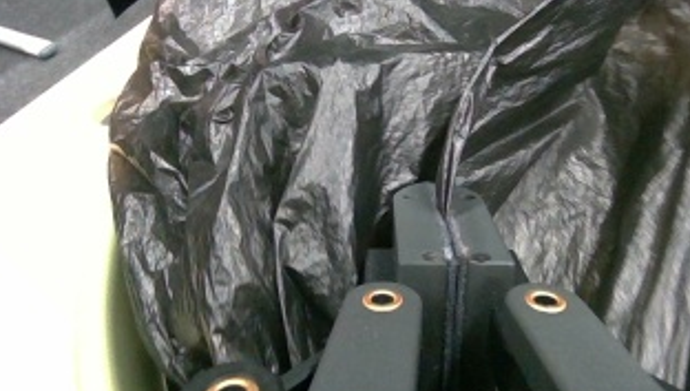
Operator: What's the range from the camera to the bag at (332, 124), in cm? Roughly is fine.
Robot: About 14 centimetres.
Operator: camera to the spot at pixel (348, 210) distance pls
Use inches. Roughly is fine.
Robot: About 5 inches.
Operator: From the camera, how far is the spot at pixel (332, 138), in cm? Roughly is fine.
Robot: About 13 centimetres.
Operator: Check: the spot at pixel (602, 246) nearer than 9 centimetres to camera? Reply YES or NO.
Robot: NO.
